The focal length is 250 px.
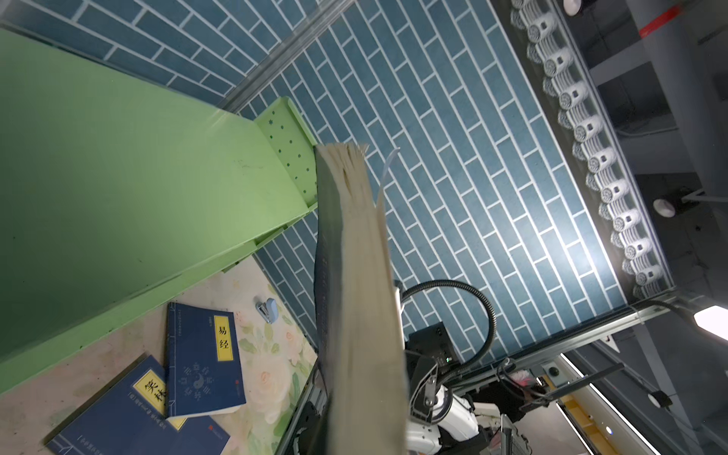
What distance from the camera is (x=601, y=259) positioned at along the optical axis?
0.663 meters

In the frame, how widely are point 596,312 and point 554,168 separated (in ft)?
1.295

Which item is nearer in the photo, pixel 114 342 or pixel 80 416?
pixel 80 416

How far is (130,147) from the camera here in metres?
0.224

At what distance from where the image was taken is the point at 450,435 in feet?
1.678

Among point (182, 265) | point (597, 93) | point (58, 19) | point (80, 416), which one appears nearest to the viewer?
point (182, 265)

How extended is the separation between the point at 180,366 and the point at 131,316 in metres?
0.168

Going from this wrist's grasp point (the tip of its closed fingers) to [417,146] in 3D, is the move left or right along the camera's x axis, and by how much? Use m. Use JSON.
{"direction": "right", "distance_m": 0.167}

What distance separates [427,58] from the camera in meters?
0.626

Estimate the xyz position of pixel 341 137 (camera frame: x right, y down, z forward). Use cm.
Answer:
(-3.5, -28.5, 70.0)

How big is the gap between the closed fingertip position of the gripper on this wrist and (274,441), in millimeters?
568

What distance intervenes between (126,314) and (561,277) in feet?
3.008

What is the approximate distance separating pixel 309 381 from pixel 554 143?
84.6cm

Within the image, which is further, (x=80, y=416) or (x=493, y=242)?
(x=493, y=242)

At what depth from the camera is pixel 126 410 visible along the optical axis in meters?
0.347

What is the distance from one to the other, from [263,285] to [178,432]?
38.7cm

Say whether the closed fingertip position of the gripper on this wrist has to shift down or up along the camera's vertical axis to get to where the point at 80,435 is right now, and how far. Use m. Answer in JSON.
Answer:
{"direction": "down", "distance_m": 0.154}

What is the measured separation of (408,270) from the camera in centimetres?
75.7

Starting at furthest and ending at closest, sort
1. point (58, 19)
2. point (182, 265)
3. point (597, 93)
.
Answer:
point (597, 93) → point (58, 19) → point (182, 265)

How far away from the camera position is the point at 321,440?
6.4 cm

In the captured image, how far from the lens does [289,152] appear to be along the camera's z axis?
0.518 meters

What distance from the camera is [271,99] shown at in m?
0.709

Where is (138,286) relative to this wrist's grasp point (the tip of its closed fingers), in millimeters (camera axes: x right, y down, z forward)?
(-146, -27, 80)

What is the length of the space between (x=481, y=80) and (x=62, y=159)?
2.440 ft

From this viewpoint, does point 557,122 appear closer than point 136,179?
No

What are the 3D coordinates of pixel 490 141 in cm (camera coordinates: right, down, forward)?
(34.3, -25.0, 64.0)

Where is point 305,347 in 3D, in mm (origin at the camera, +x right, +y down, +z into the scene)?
(-147, 276, 766)
